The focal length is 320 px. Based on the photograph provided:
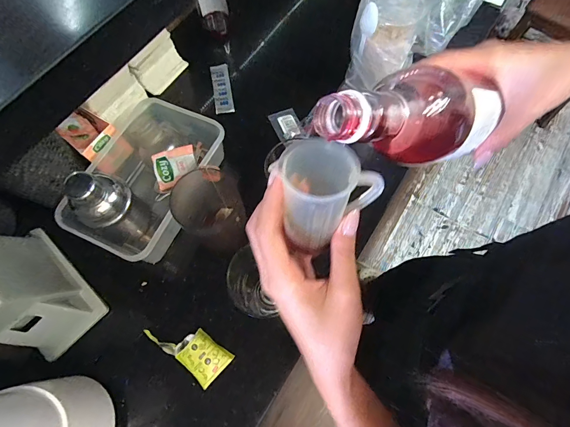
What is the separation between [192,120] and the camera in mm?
544

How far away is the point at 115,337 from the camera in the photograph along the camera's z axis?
1.550 feet

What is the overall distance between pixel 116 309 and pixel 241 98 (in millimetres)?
443

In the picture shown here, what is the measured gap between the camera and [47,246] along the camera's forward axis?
1.695 ft

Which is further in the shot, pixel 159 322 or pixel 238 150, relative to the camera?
pixel 238 150

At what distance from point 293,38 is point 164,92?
30.5 cm

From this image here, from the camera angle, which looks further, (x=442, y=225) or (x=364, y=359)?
(x=442, y=225)

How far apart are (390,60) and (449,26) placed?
0.190 meters

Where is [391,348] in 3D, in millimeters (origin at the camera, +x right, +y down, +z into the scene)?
(149, 189, 450)

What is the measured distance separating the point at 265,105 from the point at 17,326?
53.0 centimetres

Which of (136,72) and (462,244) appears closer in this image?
(136,72)

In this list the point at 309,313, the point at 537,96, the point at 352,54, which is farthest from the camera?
the point at 352,54

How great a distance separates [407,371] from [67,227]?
0.522 m

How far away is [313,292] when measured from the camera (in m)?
0.229

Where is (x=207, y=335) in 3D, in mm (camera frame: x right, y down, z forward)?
(-114, 180, 472)

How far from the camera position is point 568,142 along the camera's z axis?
1.533 meters

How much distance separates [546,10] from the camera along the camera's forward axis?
1234mm

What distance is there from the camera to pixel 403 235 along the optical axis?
1.400 metres

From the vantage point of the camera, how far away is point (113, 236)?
53.2 centimetres

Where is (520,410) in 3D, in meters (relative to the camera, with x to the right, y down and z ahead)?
(0.118, 0.099, 0.162)

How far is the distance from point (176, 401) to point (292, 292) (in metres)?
0.339

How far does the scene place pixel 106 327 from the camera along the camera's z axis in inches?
18.82

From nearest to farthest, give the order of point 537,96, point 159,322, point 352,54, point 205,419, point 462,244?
point 537,96, point 205,419, point 159,322, point 352,54, point 462,244
